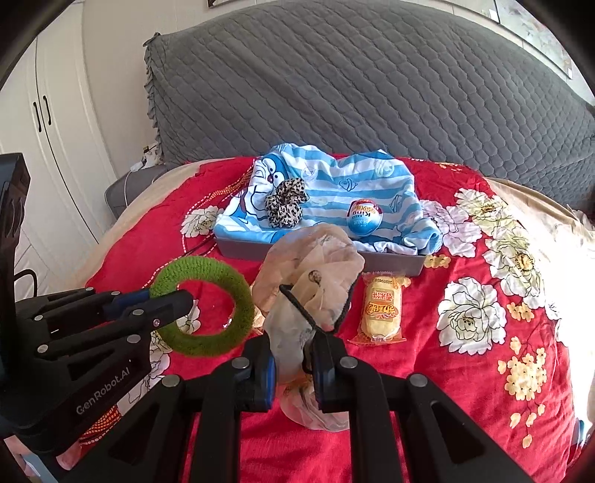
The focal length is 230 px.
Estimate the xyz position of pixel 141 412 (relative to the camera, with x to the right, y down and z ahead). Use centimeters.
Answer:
(-4.7, 4.7, 4.6)

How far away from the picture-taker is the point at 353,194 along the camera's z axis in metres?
0.422

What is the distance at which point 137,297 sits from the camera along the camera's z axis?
12.3 cm

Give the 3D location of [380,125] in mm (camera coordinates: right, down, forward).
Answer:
(249, -393, 550)

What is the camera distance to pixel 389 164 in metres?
0.366

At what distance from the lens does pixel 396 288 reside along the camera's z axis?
237mm

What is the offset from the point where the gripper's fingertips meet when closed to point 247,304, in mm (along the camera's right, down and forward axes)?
(-36, -5, 29)

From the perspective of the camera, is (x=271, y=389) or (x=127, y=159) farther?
(x=127, y=159)

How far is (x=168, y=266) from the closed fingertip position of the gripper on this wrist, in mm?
92

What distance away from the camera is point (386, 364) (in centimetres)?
20.0

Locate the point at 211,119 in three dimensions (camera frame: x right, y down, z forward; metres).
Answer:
(-0.286, -0.474, 0.630)

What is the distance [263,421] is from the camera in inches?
6.81

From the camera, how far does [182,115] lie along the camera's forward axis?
0.626 metres

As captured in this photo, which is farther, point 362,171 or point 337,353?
point 362,171

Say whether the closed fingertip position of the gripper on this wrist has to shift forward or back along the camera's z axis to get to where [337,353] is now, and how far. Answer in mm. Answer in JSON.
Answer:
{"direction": "back", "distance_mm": 48}

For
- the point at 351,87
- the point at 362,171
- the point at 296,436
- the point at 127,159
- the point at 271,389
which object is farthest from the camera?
the point at 127,159

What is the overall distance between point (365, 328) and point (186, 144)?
838 millimetres

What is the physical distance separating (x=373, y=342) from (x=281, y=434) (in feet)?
0.408

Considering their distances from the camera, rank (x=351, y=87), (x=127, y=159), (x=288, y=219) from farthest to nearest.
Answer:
(x=127, y=159) > (x=351, y=87) > (x=288, y=219)

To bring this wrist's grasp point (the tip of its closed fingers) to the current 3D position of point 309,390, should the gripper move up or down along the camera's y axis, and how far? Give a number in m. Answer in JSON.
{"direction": "down", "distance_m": 0.021}

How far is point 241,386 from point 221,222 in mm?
285

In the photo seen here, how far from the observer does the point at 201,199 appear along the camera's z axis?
0.460 m

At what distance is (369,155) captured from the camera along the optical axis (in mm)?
378

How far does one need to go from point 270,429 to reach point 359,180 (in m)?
0.413

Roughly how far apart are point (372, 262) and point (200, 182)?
18.35 inches

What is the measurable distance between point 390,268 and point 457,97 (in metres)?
0.628

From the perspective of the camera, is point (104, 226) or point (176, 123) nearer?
point (176, 123)
